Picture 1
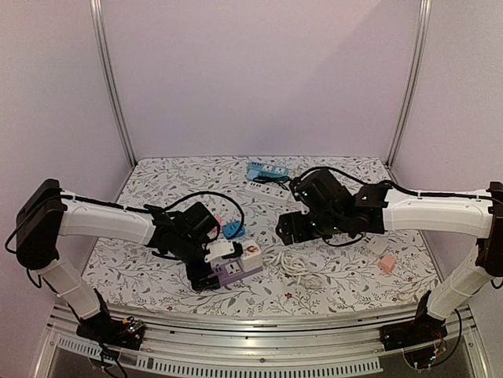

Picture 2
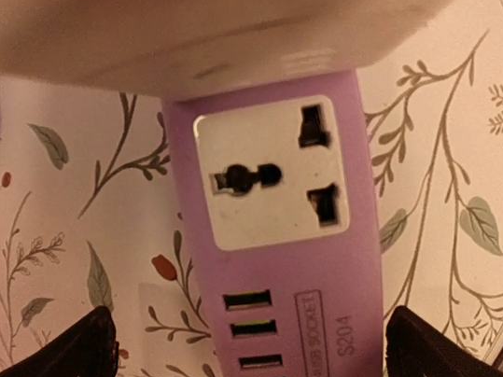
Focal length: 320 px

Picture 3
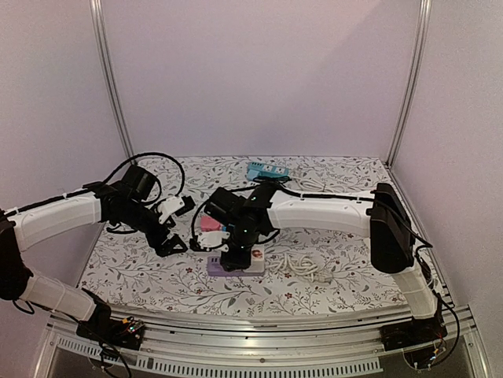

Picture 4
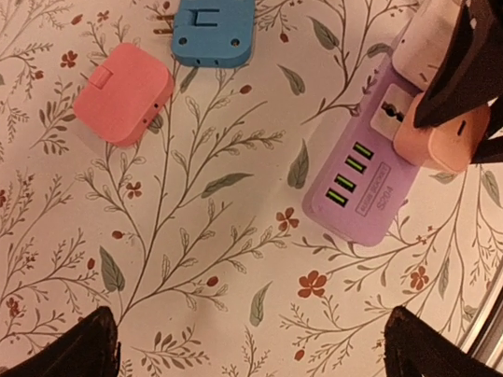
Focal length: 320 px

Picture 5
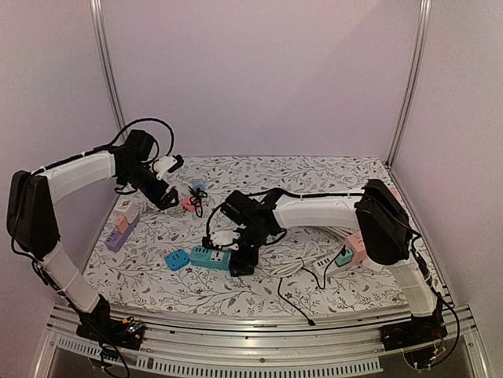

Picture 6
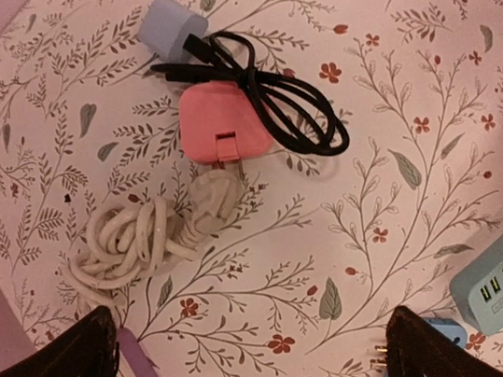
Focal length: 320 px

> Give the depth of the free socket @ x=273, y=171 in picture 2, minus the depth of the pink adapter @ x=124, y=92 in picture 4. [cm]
-12.3
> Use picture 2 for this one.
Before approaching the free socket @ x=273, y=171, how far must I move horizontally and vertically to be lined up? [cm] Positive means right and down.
(0.5, -5.4)
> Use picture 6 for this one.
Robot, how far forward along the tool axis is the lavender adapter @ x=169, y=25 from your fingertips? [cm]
17.3
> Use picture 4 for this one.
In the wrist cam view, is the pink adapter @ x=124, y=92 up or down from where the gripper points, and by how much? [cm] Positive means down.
-4.8
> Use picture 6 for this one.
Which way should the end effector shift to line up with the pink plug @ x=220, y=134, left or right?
left
